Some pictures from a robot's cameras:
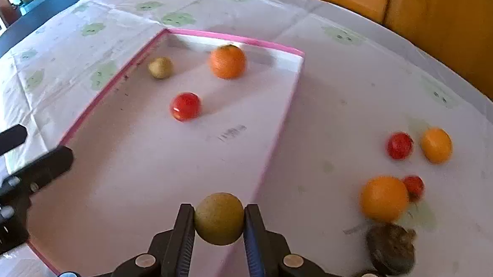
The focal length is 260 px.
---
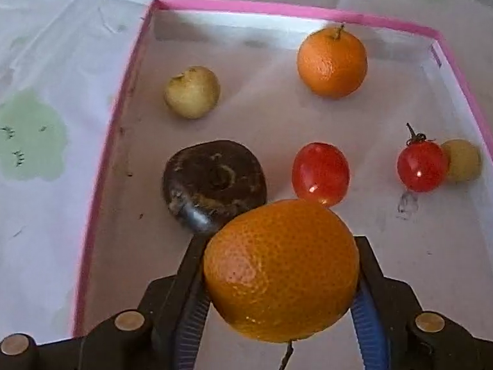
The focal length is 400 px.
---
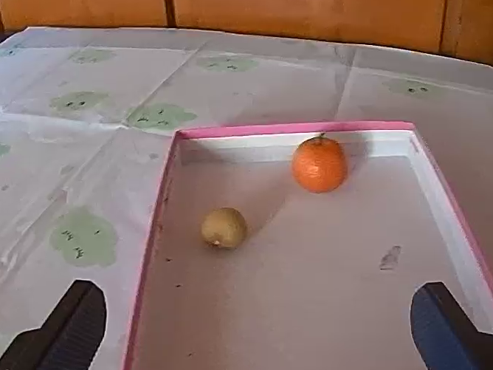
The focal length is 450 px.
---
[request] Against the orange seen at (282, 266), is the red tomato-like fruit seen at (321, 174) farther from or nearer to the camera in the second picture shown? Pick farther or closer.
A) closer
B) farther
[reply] B
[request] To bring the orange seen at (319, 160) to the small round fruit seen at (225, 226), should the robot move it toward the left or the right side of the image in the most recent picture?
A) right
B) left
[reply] B
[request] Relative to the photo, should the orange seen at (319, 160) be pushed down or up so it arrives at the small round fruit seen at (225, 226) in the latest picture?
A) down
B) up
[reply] A
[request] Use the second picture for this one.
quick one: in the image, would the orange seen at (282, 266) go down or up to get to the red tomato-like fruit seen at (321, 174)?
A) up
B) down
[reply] A
